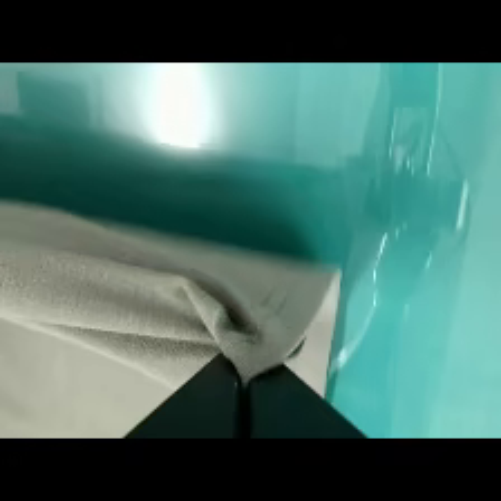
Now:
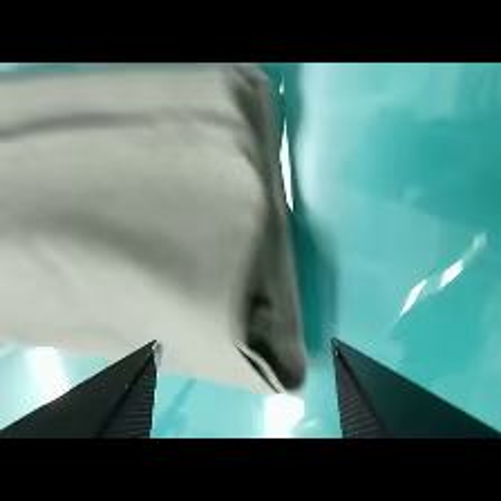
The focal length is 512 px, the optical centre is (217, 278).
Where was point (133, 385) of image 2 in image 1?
on the gripper
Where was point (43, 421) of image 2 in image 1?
on the gripper
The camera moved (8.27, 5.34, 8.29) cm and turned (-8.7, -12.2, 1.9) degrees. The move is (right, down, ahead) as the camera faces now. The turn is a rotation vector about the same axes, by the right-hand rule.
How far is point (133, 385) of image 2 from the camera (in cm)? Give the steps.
Same point in image 1: it moves with the camera, so can't triangulate
Estimated depth ≈ 13.6 cm
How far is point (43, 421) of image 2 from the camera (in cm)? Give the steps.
Same point in image 1: it moves with the camera, so can't triangulate
Estimated depth ≈ 11.0 cm
